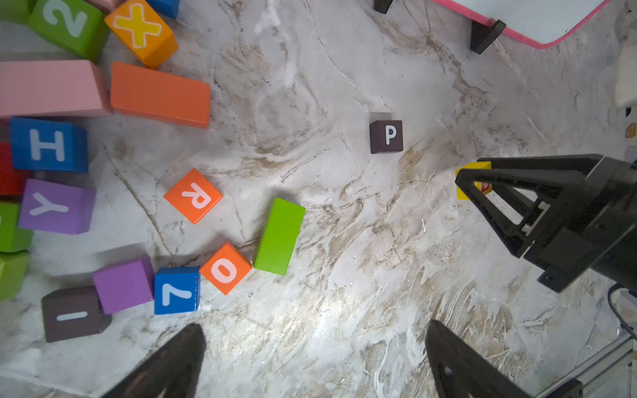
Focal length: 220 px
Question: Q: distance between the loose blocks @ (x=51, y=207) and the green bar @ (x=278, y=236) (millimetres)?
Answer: 149 millimetres

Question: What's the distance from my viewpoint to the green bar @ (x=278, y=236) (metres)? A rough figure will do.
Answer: 0.19 metres

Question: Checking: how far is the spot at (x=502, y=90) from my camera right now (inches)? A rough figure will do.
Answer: 12 inches

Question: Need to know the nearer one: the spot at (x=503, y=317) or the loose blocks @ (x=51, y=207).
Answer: The loose blocks @ (x=51, y=207)

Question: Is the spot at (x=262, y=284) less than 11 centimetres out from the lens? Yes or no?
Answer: No

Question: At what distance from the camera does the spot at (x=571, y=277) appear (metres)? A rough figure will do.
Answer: 0.14 metres

